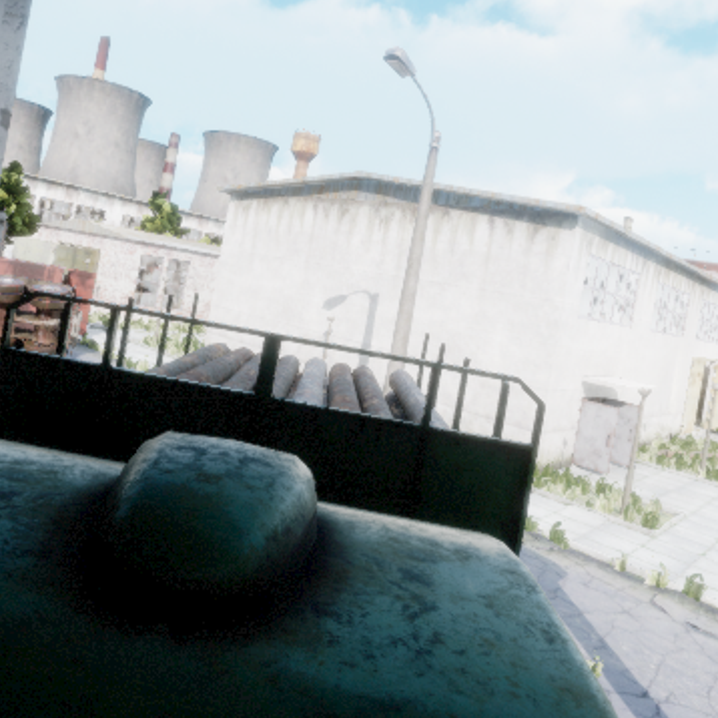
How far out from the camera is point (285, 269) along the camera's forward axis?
26952 mm

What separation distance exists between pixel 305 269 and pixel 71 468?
935 inches

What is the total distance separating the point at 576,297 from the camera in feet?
67.5

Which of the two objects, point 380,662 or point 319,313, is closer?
point 380,662

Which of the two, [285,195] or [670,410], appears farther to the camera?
[670,410]

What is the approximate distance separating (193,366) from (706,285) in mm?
32918

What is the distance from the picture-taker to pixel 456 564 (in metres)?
2.77

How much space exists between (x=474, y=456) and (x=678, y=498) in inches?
780

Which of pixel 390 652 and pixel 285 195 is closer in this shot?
pixel 390 652

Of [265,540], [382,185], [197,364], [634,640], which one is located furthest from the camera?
[382,185]

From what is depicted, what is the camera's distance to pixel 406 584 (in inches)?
98.6

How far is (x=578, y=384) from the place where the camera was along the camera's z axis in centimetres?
2203

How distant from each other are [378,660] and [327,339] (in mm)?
22443

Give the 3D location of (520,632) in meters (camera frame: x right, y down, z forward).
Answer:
(0.53, 0.89, 2.35)

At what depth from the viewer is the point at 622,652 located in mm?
10716

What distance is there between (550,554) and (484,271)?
391 inches

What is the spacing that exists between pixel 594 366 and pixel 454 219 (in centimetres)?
693

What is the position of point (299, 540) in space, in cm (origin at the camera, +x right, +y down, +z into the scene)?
(-22, 63, 240)

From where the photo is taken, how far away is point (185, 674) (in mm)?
1806

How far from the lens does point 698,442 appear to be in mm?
32518

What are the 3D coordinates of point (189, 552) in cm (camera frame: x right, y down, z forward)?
(-52, 57, 202)

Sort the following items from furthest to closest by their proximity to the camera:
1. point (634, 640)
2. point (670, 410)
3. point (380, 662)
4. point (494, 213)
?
point (670, 410)
point (494, 213)
point (634, 640)
point (380, 662)

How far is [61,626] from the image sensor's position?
6.10 feet
